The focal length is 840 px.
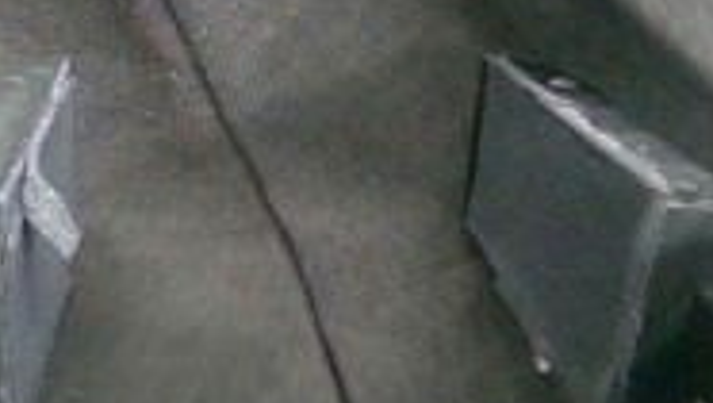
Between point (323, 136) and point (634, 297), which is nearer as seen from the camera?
point (634, 297)

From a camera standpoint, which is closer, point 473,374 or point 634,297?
point 634,297

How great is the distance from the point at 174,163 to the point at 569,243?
0.185ft

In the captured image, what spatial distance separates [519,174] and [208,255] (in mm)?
46

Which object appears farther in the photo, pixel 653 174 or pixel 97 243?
pixel 97 243

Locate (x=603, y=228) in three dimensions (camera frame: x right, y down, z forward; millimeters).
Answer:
(24, 2, 89)

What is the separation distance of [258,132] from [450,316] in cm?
3.8

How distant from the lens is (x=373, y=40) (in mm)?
121

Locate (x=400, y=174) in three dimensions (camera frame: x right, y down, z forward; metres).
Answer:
(0.006, -0.004, 0.126)

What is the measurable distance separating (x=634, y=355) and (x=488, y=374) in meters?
0.040

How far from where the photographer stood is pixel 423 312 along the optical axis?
0.126 metres

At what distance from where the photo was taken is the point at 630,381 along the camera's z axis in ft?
0.284

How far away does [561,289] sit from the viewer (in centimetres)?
9.6

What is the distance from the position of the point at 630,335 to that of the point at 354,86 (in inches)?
2.09

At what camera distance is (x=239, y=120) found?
0.397ft

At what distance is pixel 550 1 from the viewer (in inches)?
4.37

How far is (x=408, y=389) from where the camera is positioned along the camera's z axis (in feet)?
0.403

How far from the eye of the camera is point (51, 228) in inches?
3.37

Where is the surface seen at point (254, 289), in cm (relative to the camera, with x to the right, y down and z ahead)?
(-1.5, 1.3, 12.2)

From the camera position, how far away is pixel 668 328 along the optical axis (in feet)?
0.279
